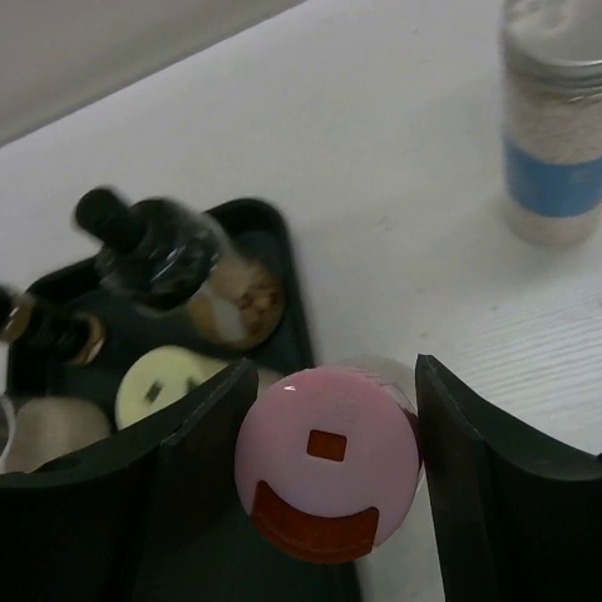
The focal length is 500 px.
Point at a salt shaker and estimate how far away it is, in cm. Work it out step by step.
Position in the image: (167, 257)
Opposite edges: (155, 313), (201, 215)
Span in pixels = sqrt((201 - 155)^2 + (313 - 215)^2) = 108 px
Physical span: about 5.7 cm
Distance from the camera = focal length * physical span / span in pixels = 500 * 5.7 / 108 = 26.4 cm
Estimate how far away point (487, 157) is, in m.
0.333
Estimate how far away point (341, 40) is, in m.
0.408
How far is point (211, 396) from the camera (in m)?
0.109
